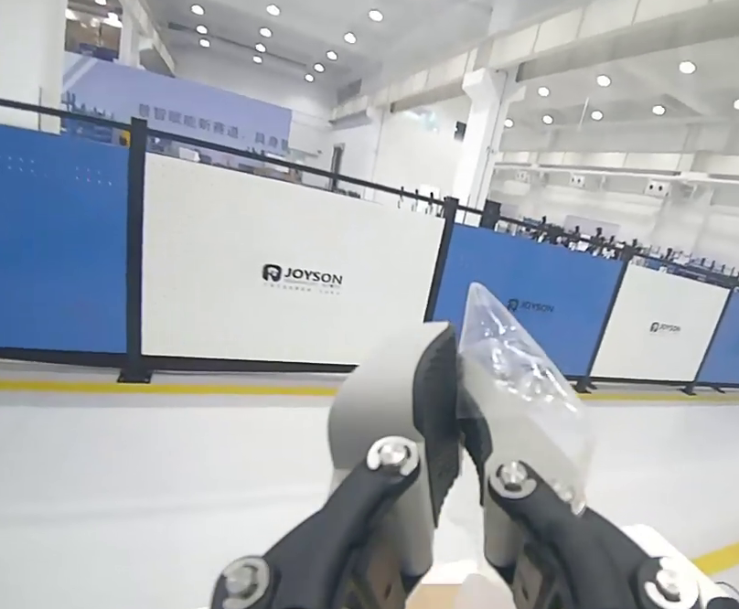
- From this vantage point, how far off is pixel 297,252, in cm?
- 234.9 centimetres
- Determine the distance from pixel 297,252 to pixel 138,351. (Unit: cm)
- 89.3 centimetres
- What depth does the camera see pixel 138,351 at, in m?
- 2.280 metres
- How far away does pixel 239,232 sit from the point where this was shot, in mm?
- 2254 millimetres
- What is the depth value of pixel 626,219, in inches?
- 277.5 inches
